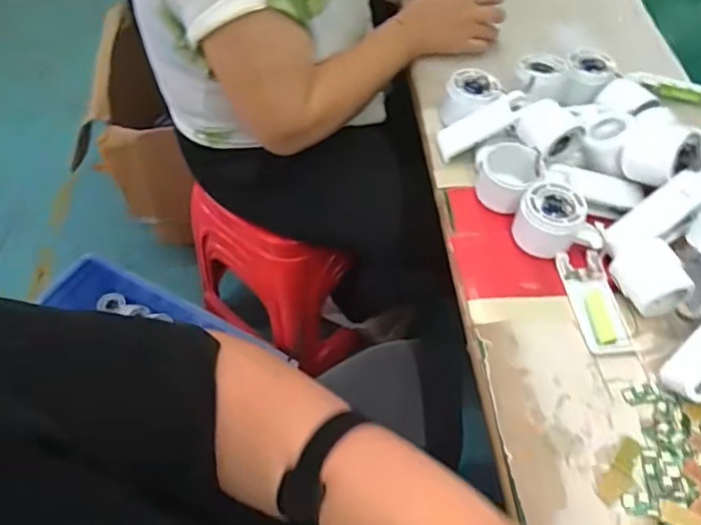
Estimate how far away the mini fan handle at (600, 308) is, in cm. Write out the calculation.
Endpoints: (566, 253), (604, 355)
Actual span: about 9.8 cm
Span in pixels = sqrt((604 - 566)^2 + (355 - 253)^2) = 109 px
Focal length: about 570 px
Distance = focal length * actual span / span in pixels = 570 * 9.8 / 109 = 51.2 cm
